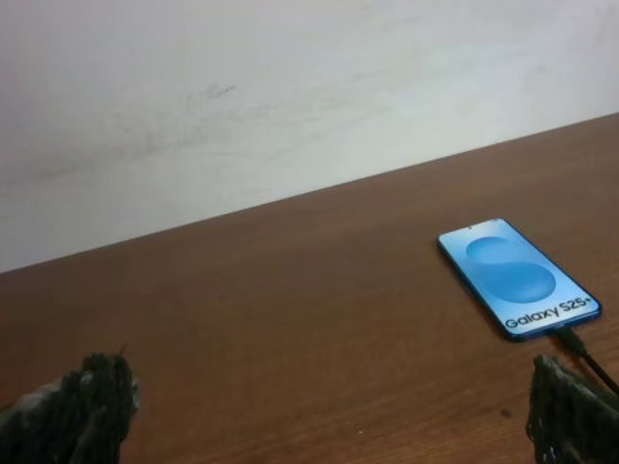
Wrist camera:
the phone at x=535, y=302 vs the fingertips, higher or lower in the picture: Higher.
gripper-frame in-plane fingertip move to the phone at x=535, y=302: 6.1 inches to the right, 4.8 inches down.
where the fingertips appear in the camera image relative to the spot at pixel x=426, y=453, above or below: Above.
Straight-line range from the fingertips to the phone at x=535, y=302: 11.1 inches.
